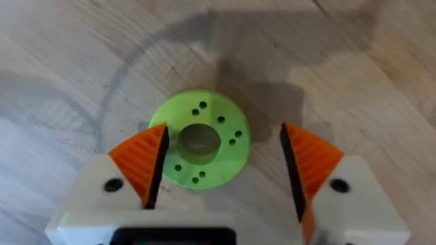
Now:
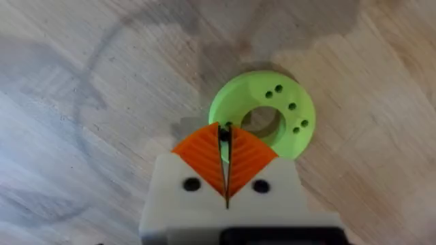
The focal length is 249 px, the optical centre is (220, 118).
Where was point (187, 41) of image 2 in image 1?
[172, 67]
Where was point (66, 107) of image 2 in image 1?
[66, 132]
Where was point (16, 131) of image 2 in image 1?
[22, 155]
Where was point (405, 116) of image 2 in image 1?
[397, 129]
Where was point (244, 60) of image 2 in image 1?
[227, 81]
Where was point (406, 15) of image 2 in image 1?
[384, 31]
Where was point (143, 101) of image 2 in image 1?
[135, 123]
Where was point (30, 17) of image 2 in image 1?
[33, 53]
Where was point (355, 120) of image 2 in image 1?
[344, 135]
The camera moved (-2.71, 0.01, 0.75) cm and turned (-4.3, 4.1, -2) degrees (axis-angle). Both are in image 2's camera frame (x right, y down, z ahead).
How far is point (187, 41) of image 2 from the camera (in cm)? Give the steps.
In image 1: (172, 67)
Lens distortion: small
Without the rotation = (172, 67) rotated by (4.3, -4.1, 2) degrees = (154, 44)
Disparity in x = 154 − 187 = -33 px
Pixels from centre = 154 − 220 = -66 px
Depth = (focal length × move right − pixels from centre × move ahead) / disparity = (249 × (-2.71) − (-66) × 0.75) / (-33) = (-674.79 − (-49.5)) / (-33) = -625.29 / (-33) = 18.9 cm
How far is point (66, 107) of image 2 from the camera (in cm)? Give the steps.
In image 1: (66, 132)
Lens distortion: small
Without the rotation = (66, 132) rotated by (4.3, -4.1, 2) degrees = (40, 108)
Disparity in x = 40 − 66 = -26 px
Pixels from centre = 40 − 220 = -180 px
Depth = (focal length × move right − pixels from centre × move ahead) / disparity = (249 × (-2.71) − (-180) × 0.75) / (-26) = (-674.79 − (-135)) / (-26) = -539.79 / (-26) = 20.8 cm
